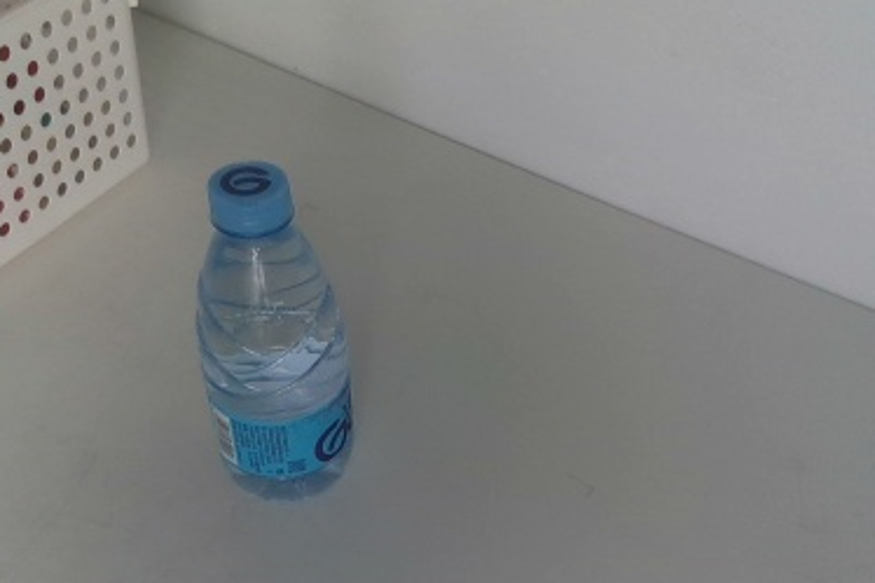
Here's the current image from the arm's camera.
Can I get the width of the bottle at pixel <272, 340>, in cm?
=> about 6.2 centimetres
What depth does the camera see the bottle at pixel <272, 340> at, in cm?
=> about 44.4 centimetres
